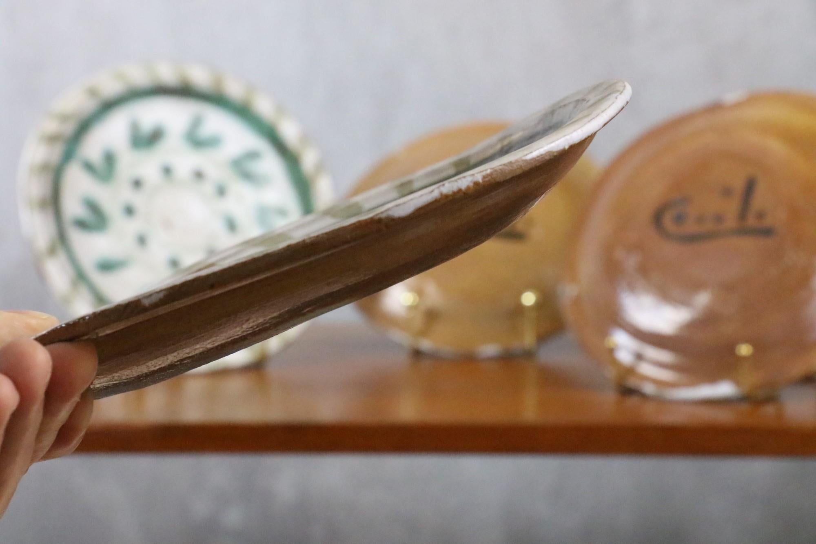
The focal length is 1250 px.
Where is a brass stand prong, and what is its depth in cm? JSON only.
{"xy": [530, 320], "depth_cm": 86.8}
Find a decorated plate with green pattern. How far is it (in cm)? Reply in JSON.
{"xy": [338, 252], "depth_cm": 40.4}
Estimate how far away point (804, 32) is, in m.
1.021
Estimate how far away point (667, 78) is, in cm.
104.0
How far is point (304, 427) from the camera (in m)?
0.703
